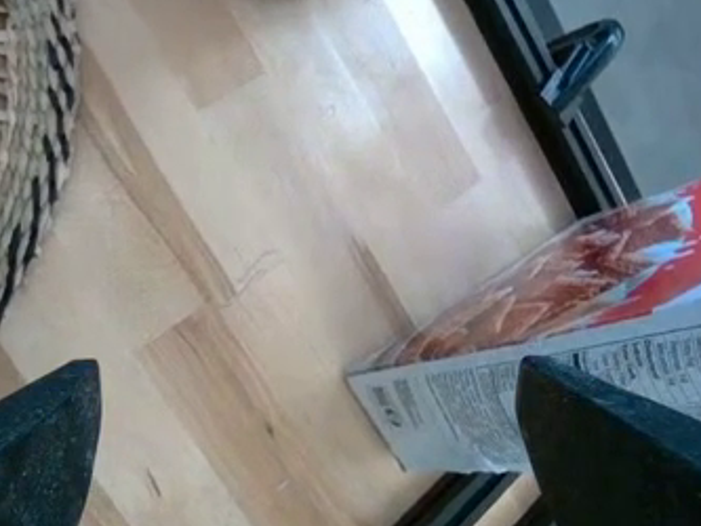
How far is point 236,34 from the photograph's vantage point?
13.20 inches

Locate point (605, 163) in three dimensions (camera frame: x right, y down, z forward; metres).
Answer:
(0.150, -0.059, 0.432)

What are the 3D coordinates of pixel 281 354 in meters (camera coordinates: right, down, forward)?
(-0.035, 0.045, 0.332)

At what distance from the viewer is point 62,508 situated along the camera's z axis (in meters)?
0.084

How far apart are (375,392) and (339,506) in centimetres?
6.5

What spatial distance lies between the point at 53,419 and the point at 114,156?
239 mm

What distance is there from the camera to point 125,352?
29.3cm

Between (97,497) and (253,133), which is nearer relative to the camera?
(97,497)

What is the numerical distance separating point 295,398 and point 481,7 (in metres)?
0.245

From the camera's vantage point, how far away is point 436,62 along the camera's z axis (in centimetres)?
40.0

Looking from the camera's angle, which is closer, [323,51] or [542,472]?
[542,472]

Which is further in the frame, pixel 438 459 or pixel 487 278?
pixel 487 278

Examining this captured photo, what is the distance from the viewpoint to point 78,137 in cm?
29.0

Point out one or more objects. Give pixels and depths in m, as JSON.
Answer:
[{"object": "cereal box", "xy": [687, 358], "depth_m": 0.183}]

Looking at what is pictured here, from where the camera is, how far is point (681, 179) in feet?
6.100

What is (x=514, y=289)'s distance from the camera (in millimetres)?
316

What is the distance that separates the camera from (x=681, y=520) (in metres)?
0.076

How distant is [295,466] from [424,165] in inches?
6.94
